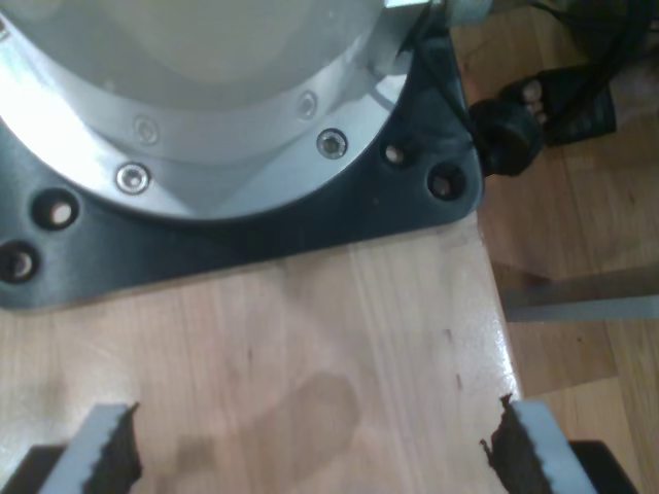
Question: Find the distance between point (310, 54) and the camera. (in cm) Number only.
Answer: 9

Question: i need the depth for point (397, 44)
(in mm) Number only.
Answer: 114

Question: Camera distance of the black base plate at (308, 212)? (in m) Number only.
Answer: 0.17

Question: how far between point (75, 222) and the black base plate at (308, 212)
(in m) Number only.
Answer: 0.06

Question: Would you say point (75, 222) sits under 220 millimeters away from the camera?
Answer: Yes.

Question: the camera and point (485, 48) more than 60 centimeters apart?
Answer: Yes.

